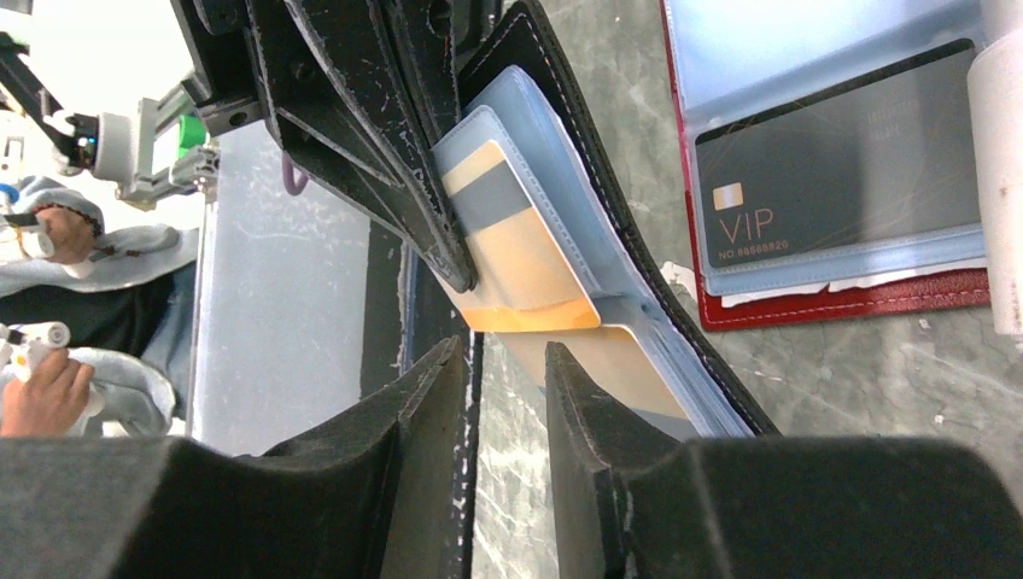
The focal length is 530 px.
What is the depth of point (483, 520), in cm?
29.1
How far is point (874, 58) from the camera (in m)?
0.165
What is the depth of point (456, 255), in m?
0.162
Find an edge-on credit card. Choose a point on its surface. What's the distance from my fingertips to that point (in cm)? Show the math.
Where the fingertips would meet: pixel (500, 353), depth ≈ 14.9 cm
Edge-on credit card: pixel (843, 169), depth ≈ 16.9 cm
Ahead = object depth - fingertip depth = 16.9 - 14.9 = 2.0 cm
Right of the fingertips ≈ 11.1 cm
Down from the fingertips ≈ -5.7 cm
Straight-line distance = √(ahead² + right² + down²) = √(2.0² + 11.1² + (-5.7)²) = 12.6 cm
